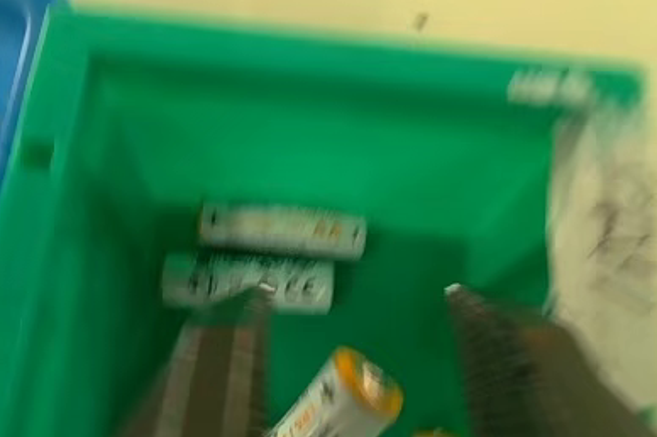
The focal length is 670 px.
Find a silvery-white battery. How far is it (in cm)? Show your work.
Location: (292, 231)
Endpoints: (199, 221), (365, 237)
Apparent size = sqrt((365 - 199)^2 + (237 - 221)^2) = 167 px
Physical size ≈ 5.0 cm
Depth = focal length * physical size / apparent size = 670 * 5.0 / 167 = 20.1 cm
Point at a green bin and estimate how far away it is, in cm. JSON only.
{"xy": [156, 117], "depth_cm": 15.8}
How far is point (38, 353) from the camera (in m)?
0.13
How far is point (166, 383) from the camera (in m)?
0.07
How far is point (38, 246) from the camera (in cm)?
12.6
